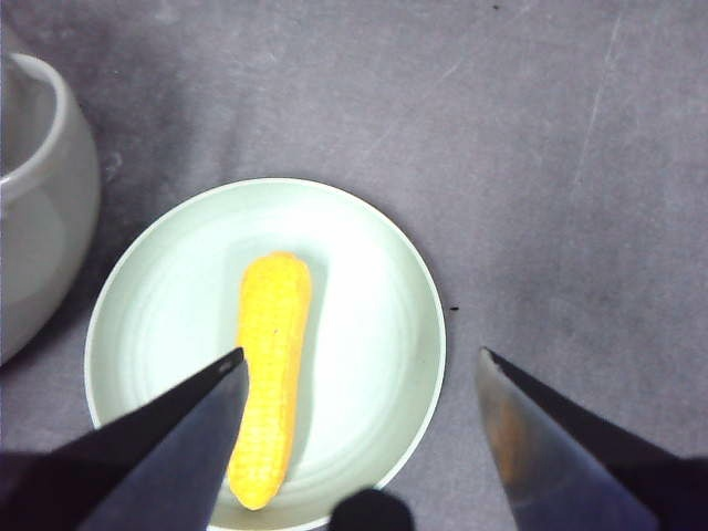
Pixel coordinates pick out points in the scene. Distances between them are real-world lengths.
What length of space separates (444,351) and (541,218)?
123 mm

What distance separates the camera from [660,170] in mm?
348

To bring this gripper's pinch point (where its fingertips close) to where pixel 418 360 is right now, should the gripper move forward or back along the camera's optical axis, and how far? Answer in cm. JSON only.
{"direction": "forward", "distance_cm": 15.8}

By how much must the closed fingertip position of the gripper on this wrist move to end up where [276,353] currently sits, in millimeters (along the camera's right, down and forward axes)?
(-46, 21, 130)

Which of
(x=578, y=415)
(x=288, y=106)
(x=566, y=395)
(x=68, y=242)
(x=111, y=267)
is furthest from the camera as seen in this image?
(x=288, y=106)

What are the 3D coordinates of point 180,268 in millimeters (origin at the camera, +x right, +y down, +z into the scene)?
(-113, 3, 309)

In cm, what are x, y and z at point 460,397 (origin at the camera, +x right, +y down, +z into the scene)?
(5.8, 8.0, 29.8)

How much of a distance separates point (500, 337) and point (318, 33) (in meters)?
0.26

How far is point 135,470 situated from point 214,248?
0.25 m

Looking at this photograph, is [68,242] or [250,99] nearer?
[68,242]

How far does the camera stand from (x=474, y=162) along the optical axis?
34.9cm

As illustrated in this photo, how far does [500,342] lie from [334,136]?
0.18m

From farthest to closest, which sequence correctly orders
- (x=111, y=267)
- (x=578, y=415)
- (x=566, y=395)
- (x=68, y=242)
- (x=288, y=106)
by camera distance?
(x=288, y=106) → (x=111, y=267) → (x=566, y=395) → (x=68, y=242) → (x=578, y=415)

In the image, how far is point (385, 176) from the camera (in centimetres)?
34.5

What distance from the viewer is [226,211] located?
0.31m

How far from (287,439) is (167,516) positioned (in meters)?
0.18

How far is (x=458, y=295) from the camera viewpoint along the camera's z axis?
0.32 meters

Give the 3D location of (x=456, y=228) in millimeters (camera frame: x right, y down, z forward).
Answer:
(62, -24, 333)

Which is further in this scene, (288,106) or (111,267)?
(288,106)

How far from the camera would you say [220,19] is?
15.25 inches

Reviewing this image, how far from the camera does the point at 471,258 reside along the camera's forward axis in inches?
12.83

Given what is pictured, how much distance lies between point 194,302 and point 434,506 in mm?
184

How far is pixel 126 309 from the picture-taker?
293 mm

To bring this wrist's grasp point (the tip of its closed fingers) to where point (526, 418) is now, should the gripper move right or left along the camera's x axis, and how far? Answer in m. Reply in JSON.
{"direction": "right", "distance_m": 0.033}

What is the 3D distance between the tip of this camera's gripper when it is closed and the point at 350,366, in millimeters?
169

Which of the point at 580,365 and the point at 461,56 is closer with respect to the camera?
the point at 580,365

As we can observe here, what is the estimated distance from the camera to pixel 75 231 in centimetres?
27.7
